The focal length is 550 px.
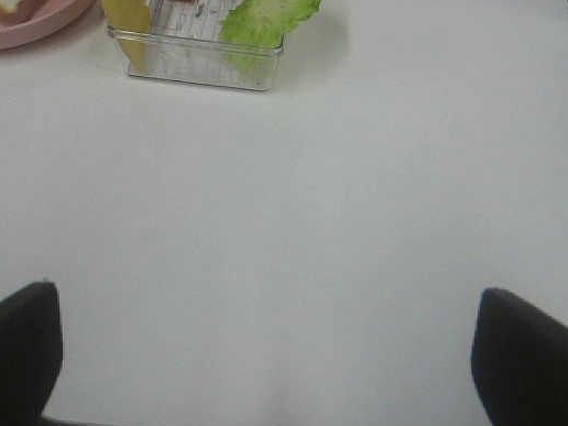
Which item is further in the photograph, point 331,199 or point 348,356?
point 331,199

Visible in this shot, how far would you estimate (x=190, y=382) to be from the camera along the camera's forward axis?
1.040 feet

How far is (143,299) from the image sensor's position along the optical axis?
339 mm

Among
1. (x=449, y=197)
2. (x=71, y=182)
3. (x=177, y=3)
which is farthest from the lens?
(x=177, y=3)

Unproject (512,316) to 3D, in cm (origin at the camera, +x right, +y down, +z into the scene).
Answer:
(4.4, 2.0, 10.8)

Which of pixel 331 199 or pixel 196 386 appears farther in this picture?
pixel 331 199

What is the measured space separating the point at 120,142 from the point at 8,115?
0.283 ft

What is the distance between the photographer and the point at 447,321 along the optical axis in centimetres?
35.3

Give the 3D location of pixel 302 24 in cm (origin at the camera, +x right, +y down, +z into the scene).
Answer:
(1.6, -17.0, 48.8)

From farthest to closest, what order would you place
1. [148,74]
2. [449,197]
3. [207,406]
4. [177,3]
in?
[177,3]
[148,74]
[449,197]
[207,406]

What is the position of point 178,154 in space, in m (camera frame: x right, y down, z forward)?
(-0.077, -0.043, 0.399)

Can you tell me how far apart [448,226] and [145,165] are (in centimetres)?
21.8

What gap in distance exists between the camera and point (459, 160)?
0.423 m

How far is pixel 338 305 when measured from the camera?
0.350 meters

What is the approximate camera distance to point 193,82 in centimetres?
43.5

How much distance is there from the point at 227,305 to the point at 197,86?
18.8 centimetres

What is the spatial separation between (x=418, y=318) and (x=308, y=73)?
22.1 cm

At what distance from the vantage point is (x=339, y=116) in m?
0.435

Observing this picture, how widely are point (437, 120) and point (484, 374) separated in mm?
350

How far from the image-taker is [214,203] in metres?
0.381

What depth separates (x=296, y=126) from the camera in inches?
16.73

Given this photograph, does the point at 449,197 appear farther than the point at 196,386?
Yes

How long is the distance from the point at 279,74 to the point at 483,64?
0.183 m
